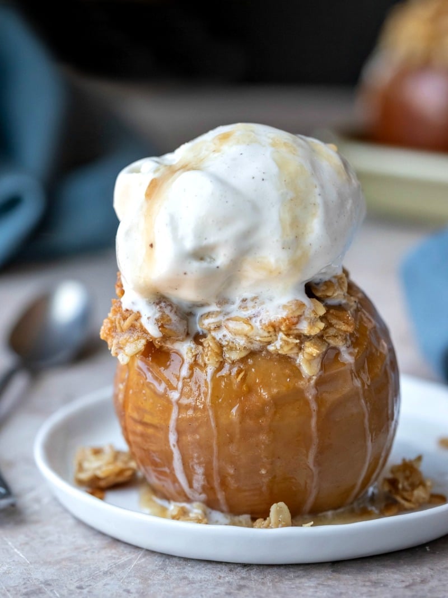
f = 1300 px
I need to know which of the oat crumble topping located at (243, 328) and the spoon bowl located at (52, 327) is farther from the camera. spoon bowl
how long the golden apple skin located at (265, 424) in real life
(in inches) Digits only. 2.8
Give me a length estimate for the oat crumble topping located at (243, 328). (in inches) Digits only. 2.6
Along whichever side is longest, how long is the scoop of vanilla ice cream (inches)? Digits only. 2.5
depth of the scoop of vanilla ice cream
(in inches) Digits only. 12.9
